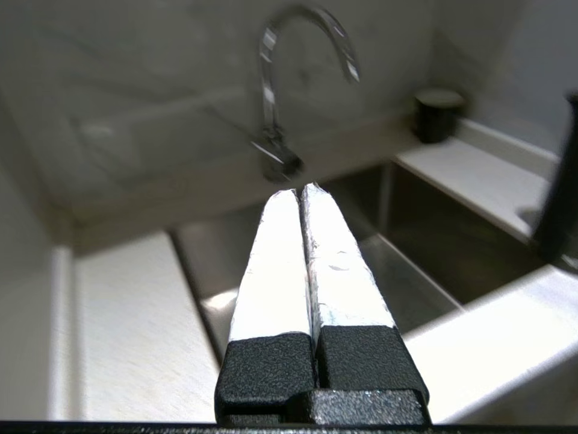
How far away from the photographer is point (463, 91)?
0.868 m

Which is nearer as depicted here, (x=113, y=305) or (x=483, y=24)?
(x=113, y=305)

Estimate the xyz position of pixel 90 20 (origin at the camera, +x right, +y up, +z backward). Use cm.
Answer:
(-30.3, 30.0, -57.8)

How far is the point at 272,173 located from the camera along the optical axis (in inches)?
31.47

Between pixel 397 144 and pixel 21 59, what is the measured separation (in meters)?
0.732

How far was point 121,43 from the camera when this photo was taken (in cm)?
61.5

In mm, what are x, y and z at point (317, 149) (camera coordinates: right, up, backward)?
(64, 151, -892)

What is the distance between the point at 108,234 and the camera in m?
0.699

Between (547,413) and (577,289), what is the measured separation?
26.4 centimetres

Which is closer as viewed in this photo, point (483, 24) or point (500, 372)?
point (500, 372)

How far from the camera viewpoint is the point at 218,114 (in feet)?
2.485

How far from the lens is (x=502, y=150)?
808 millimetres

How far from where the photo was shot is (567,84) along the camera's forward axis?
677mm

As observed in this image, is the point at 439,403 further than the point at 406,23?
No

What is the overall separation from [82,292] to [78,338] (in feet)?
0.317

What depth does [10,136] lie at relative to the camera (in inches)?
21.39

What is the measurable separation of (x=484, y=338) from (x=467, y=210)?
1.011 feet

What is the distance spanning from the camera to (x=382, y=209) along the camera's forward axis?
0.939 m

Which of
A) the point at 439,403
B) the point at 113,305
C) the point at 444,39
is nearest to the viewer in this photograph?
the point at 439,403

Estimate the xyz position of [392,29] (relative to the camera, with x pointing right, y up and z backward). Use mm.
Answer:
(217, 394, -841)

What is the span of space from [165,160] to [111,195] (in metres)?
0.126

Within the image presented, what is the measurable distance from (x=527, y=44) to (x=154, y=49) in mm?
649

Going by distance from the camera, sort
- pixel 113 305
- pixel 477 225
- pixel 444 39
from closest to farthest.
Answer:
pixel 113 305
pixel 477 225
pixel 444 39
